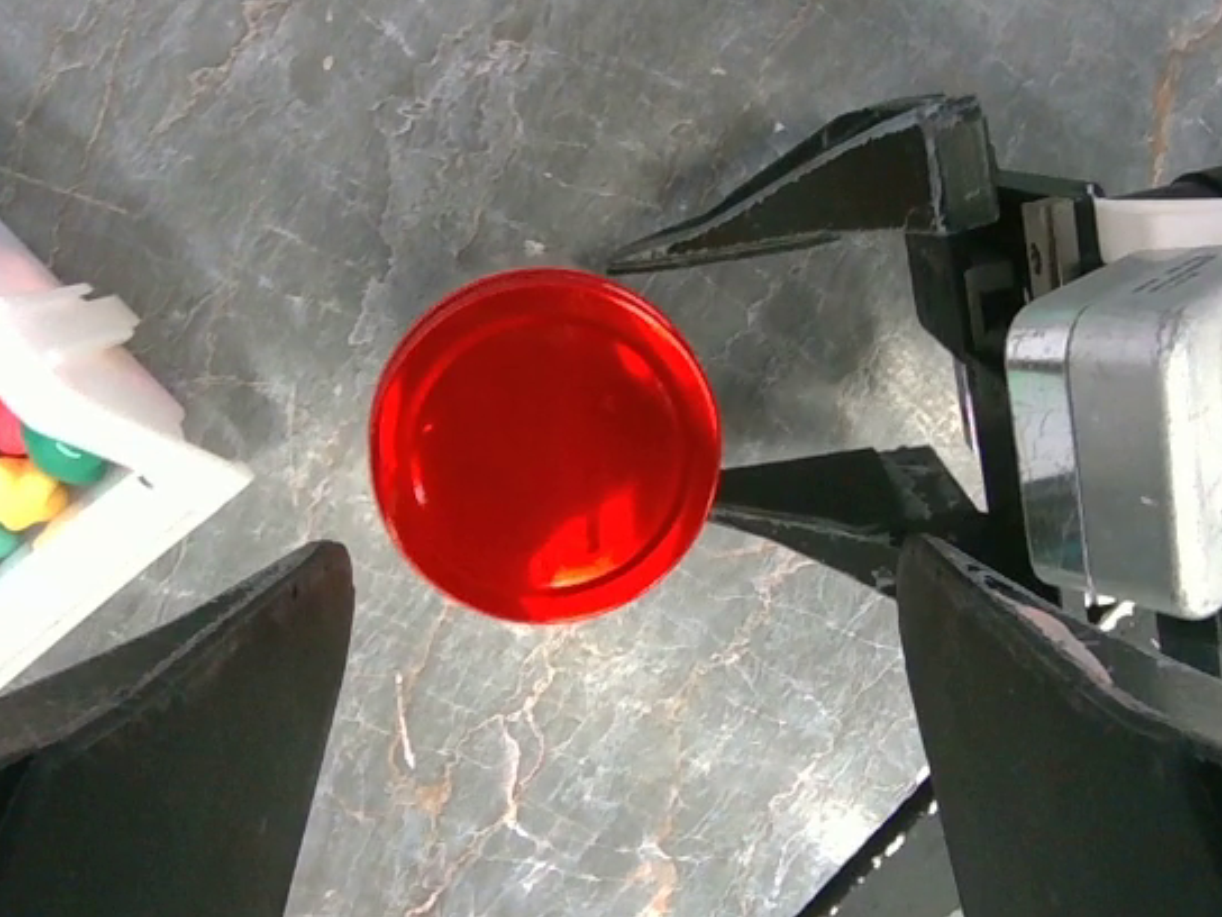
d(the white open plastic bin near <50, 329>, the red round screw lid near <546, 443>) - 11.9 cm.
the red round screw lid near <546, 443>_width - 6.5 cm.
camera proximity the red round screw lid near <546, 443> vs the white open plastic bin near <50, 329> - The red round screw lid.
